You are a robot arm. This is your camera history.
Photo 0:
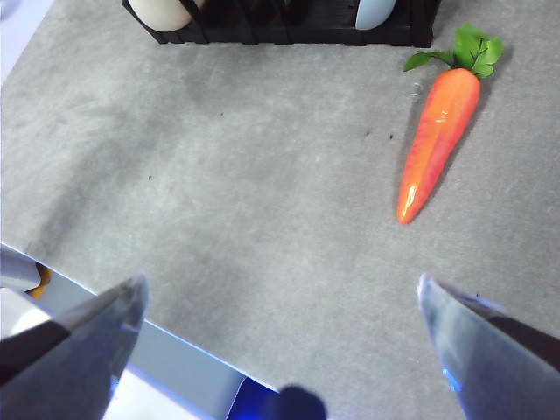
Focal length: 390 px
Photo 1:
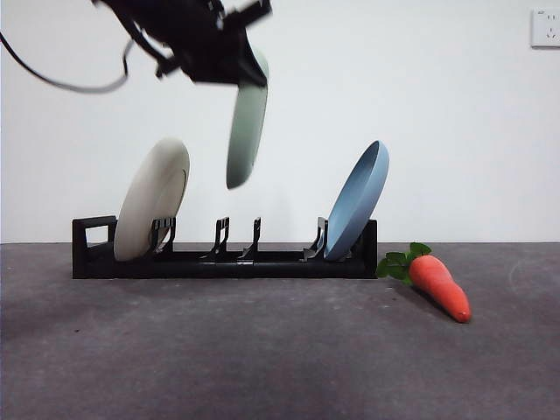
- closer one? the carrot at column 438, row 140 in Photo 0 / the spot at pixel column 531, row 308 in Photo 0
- the spot at pixel column 531, row 308 in Photo 0
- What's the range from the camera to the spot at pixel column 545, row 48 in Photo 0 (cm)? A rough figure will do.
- 35 centimetres
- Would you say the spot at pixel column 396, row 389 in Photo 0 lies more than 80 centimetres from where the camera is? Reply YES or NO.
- NO
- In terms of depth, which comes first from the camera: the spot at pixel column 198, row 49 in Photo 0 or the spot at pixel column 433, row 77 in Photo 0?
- the spot at pixel column 433, row 77 in Photo 0
